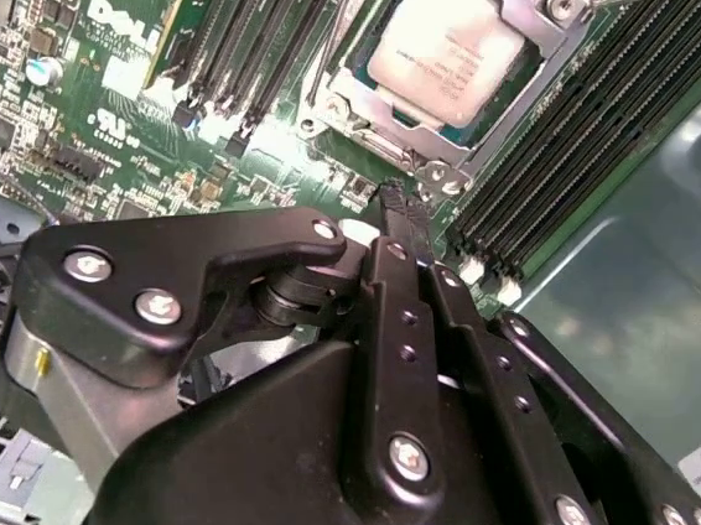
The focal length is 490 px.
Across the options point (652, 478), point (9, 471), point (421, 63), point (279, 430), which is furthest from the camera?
point (9, 471)

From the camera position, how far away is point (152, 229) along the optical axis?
3.32 inches

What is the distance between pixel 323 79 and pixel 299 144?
27mm

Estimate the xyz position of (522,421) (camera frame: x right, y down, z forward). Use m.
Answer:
(0.028, 0.026, 0.080)

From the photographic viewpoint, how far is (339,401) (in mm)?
76

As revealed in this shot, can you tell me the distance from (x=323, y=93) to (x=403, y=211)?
0.057 metres

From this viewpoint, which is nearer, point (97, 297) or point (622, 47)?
point (97, 297)

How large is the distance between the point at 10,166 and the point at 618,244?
0.799ft

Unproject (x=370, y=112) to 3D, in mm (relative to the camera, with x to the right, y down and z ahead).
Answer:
(7, -55, 178)

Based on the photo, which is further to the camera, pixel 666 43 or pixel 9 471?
pixel 9 471

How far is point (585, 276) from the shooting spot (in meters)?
0.194

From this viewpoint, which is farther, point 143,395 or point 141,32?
point 141,32

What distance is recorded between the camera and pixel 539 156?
18.9 cm

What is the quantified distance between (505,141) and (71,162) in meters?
0.172

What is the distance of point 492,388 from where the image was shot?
8.6cm

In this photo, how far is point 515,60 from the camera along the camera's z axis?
0.169 metres

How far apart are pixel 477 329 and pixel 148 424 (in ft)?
0.215

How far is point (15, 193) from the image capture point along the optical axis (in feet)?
0.672

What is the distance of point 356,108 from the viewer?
17.7 cm

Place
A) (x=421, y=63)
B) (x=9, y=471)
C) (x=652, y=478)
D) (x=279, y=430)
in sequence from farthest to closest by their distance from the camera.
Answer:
(x=9, y=471) → (x=421, y=63) → (x=652, y=478) → (x=279, y=430)

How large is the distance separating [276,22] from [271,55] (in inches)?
0.42

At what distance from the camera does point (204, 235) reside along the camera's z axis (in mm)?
91

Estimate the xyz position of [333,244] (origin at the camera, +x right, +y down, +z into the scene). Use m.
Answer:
(-0.004, -0.004, 0.111)
